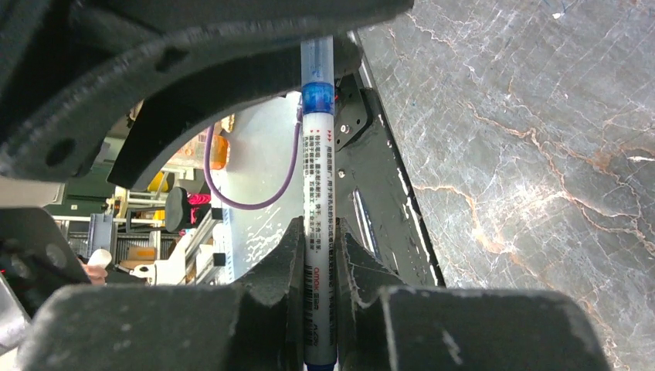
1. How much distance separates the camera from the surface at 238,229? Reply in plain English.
The surface at 238,229 has a depth from the camera of 671 millimetres.
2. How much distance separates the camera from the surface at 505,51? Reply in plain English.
The surface at 505,51 has a depth from the camera of 254 millimetres.
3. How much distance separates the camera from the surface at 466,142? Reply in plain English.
The surface at 466,142 has a depth from the camera of 274 millimetres.
